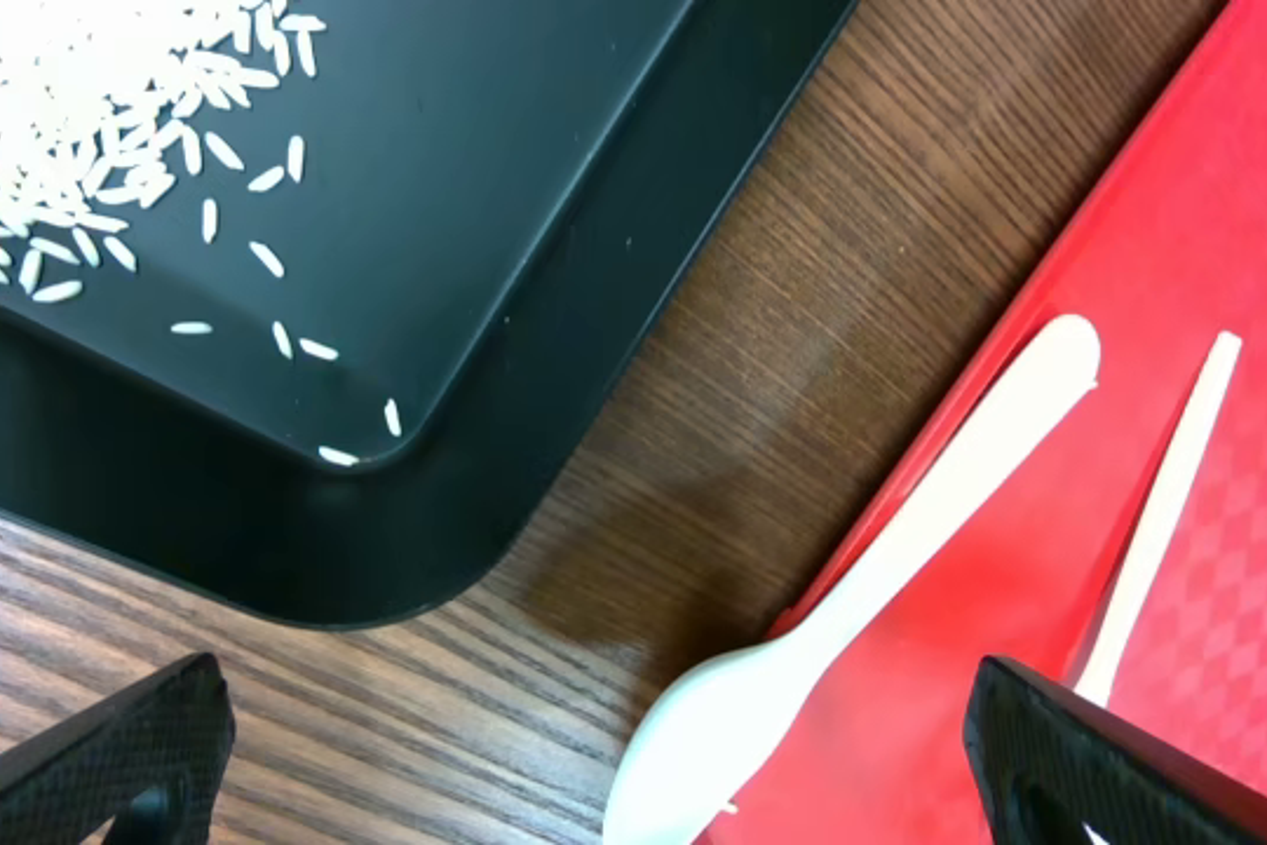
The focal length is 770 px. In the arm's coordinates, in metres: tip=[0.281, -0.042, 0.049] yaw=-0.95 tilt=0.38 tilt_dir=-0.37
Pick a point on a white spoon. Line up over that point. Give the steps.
White spoon: at (714, 726)
Where the gripper would land: (502, 518)
Error right in the image ~ 0.035 m
Error up in the image ~ -0.036 m
Image right, in the arm's axes = (cos(yaw), sin(yaw)) = (cos(-0.95), sin(-0.95)) = (0.582, -0.813)
Image up, in the arm's axes = (-sin(yaw), cos(yaw)) = (0.813, 0.582)
Move = error right * image right + error up * image up = 0.035 * (0.582, -0.813) + (-0.036) * (0.813, 0.582) = (-0.009, -0.049) m
Target = tip + move = (0.281, -0.042) + (-0.009, -0.049) = (0.272, -0.091) m
Length of the move = sqrt((-0.009)**2 + (-0.049)**2) = 0.050 m
Lined up already (within 0.02 m)? 0.050 >= 0.02, so no
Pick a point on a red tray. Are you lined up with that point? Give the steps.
Red tray: at (1204, 247)
Where the gripper would land: (502, 518)
Error right in the image ~ 0.178 m
Error up in the image ~ 0.055 m
Image right, in the arm's axes = (cos(yaw), sin(yaw)) = (cos(-0.95), sin(-0.95)) = (0.582, -0.813)
Image up, in the arm's axes = (-sin(yaw), cos(yaw)) = (0.813, 0.582)
Move = error right * image right + error up * image up = 0.178 * (0.582, -0.813) + 0.055 * (0.813, 0.582) = (0.148, -0.113) m
Target = tip + move = (0.281, -0.042) + (0.148, -0.113) = (0.429, -0.155) m
Length of the move = sqrt(0.148**2 + (-0.113)**2) = 0.186 m
Lined up (within 0.02 m)? 0.186 >= 0.02, so no
